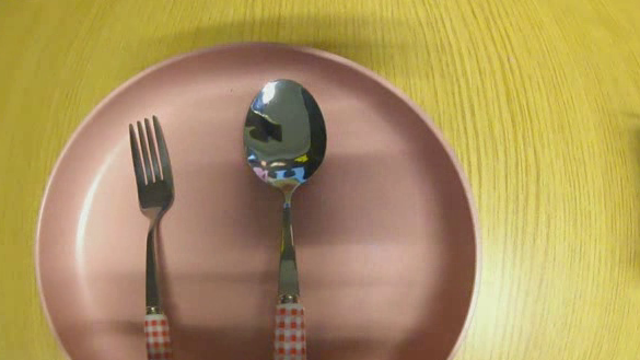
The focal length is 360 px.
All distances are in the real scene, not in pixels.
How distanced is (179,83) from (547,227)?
0.203m

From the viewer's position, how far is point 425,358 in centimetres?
12.8

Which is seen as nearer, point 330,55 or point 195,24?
point 330,55

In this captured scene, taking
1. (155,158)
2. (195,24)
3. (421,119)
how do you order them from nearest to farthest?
(421,119) < (155,158) < (195,24)

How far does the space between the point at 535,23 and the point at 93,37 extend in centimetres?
31.2

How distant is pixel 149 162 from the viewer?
16.6 centimetres

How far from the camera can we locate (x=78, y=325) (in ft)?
0.450

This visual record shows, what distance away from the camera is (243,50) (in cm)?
15.8

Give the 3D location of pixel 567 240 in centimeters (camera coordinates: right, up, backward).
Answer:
(12.9, -2.9, -15.2)

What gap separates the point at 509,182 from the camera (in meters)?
0.162

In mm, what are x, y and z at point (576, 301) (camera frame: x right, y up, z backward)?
(137, -65, -143)

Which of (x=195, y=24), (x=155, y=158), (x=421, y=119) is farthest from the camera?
(x=195, y=24)

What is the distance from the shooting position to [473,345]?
0.143m

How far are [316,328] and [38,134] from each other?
0.234 metres

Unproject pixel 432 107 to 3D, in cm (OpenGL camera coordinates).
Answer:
(5.7, 4.4, -17.5)

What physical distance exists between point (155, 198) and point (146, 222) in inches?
0.60

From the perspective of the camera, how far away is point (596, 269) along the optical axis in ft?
0.478

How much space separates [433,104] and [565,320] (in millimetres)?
146

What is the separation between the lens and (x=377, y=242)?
152 millimetres

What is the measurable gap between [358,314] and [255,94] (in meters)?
0.128

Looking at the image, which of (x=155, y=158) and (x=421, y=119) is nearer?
(x=421, y=119)

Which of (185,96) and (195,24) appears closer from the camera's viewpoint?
(185,96)

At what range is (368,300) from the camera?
14.6 centimetres
